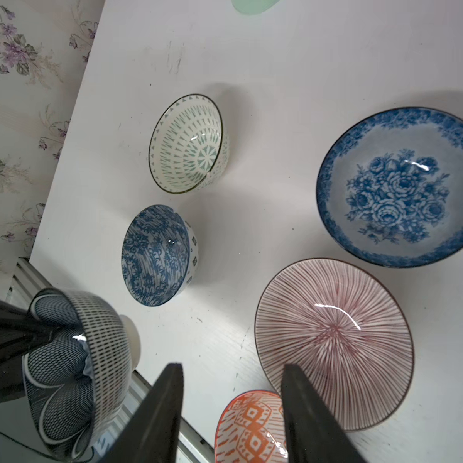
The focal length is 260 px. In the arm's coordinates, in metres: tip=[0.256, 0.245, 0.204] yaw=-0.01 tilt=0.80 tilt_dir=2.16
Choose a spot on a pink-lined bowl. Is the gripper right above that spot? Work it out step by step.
Pink-lined bowl: at (331, 323)
Where the gripper would land: (319, 318)
Error right in the picture ≈ 0.010 m
Error up in the picture ≈ -0.004 m
Picture right, in the arm's axes = (cos(yaw), sin(yaw)) = (cos(-0.01), sin(-0.01)) = (1.000, -0.010)
Picture up, in the arm's axes = (-sin(yaw), cos(yaw)) = (0.010, 1.000)
Move = error right * picture right + error up * picture up = 0.010 * (1.000, -0.010) + (-0.004) * (0.010, 1.000) = (0.010, -0.004) m
Target = tip + move = (0.256, 0.245) + (0.010, -0.004) = (0.266, 0.241) m
Distance to move = sqrt(0.010^2 + (-0.004)^2) = 0.011 m
Lined up (within 0.02 m)? 0.011 < 0.02, so yes
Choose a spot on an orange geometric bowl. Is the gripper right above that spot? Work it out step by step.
Orange geometric bowl: at (251, 438)
Where the gripper would land: (319, 318)
Error right in the picture ≈ -0.075 m
Error up in the picture ≈ -0.117 m
Picture right, in the arm's axes = (cos(yaw), sin(yaw)) = (cos(-0.01), sin(-0.01)) = (1.000, -0.010)
Picture up, in the arm's axes = (-sin(yaw), cos(yaw)) = (0.010, 1.000)
Move = error right * picture right + error up * picture up = -0.075 * (1.000, -0.010) + (-0.117) * (0.010, 1.000) = (-0.076, -0.116) m
Target = tip + move = (0.256, 0.245) + (-0.076, -0.116) = (0.180, 0.129) m
Distance to move = sqrt((-0.076)^2 + (-0.116)^2) = 0.139 m
Lined up (within 0.02 m)? 0.139 >= 0.02, so no
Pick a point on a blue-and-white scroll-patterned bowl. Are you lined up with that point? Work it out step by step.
Blue-and-white scroll-patterned bowl: at (408, 182)
Where the gripper would land: (319, 318)
Error right in the picture ≈ 0.080 m
Error up in the picture ≈ 0.114 m
Picture right, in the arm's axes = (cos(yaw), sin(yaw)) = (cos(-0.01), sin(-0.01)) = (1.000, -0.010)
Picture up, in the arm's axes = (-sin(yaw), cos(yaw)) = (0.010, 1.000)
Move = error right * picture right + error up * picture up = 0.080 * (1.000, -0.010) + 0.114 * (0.010, 1.000) = (0.081, 0.113) m
Target = tip + move = (0.256, 0.245) + (0.081, 0.113) = (0.337, 0.358) m
Distance to move = sqrt(0.081^2 + 0.113^2) = 0.139 m
Lined up (within 0.02 m)? 0.139 >= 0.02, so no
